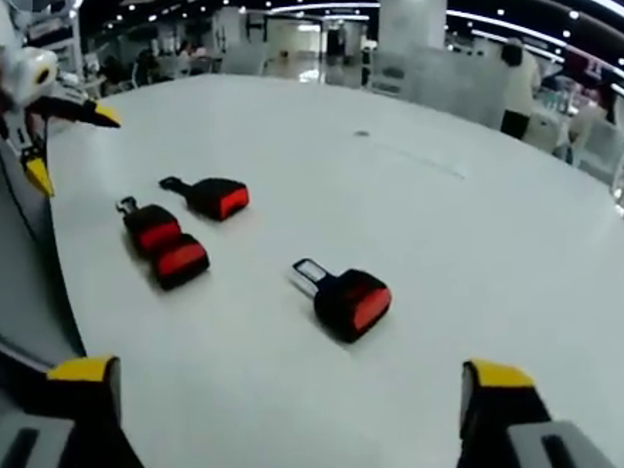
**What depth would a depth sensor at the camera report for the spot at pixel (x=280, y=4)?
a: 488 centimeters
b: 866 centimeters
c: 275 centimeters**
a

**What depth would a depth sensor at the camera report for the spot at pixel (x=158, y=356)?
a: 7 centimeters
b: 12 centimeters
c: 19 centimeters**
c

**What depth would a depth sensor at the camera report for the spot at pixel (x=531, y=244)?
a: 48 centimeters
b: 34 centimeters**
b

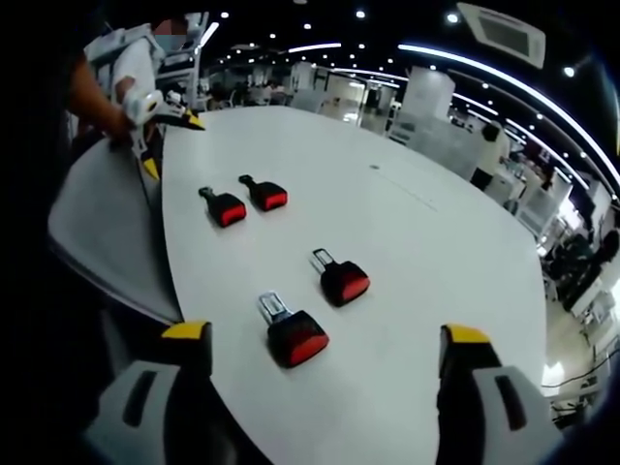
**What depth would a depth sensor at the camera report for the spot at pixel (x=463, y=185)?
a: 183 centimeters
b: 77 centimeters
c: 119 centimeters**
b

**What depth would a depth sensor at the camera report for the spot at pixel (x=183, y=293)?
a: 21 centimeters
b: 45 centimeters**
a

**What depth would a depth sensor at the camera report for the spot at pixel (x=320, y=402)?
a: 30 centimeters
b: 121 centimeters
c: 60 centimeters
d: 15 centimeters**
d

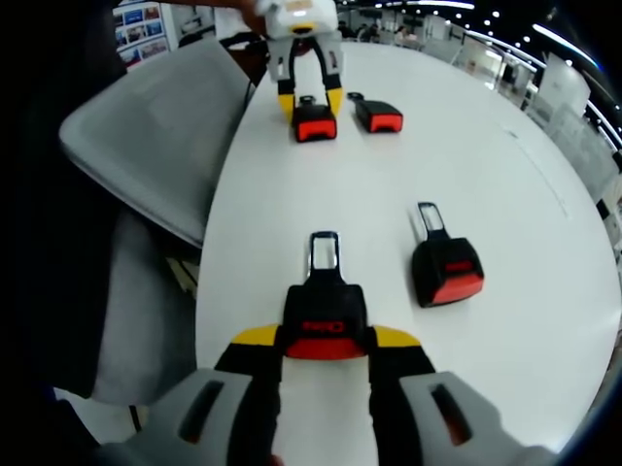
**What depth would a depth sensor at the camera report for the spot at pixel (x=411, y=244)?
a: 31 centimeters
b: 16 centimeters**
b

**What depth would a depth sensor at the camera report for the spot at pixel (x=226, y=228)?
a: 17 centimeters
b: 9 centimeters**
a

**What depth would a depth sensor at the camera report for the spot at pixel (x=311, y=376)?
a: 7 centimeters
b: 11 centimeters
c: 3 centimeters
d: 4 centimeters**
b

